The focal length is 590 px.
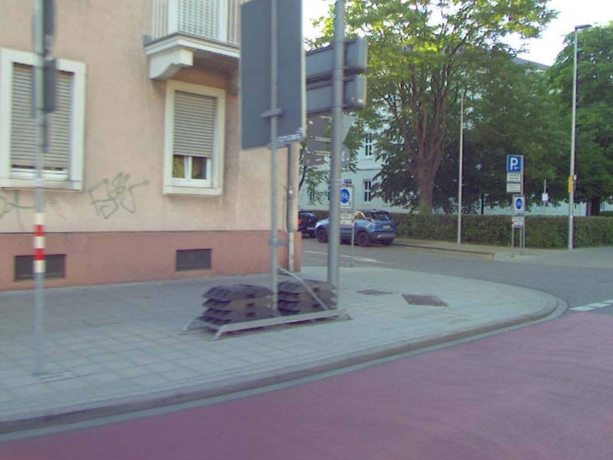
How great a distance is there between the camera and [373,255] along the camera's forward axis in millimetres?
19942

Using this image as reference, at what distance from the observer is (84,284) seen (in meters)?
9.91

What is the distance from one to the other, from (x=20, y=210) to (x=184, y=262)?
3304 mm

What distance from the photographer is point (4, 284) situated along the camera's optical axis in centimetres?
901

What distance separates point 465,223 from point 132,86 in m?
19.4

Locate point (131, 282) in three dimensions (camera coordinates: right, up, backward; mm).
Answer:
(-3150, -908, -10359)

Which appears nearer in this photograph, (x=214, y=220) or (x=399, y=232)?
(x=214, y=220)

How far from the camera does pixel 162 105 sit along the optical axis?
10.9m

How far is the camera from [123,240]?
34.3ft

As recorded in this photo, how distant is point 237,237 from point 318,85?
3984 millimetres

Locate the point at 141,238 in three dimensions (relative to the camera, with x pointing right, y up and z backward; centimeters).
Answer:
(-308, -16, -1072)

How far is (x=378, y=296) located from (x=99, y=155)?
546cm

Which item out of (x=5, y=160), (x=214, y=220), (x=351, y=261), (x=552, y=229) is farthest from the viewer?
(x=552, y=229)

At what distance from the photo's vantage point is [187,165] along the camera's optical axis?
1166 cm

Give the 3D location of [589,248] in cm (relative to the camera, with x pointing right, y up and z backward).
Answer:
(1087, -66, -2377)

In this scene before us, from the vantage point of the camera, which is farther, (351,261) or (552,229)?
(552,229)

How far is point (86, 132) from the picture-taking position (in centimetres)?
990

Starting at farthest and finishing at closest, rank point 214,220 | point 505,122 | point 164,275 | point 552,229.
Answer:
point 505,122, point 552,229, point 214,220, point 164,275

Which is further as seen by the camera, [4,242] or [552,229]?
[552,229]

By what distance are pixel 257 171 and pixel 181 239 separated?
2383 mm

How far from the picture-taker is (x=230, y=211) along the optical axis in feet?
40.1

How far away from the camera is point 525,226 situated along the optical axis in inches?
976

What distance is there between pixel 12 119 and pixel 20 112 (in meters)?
0.18
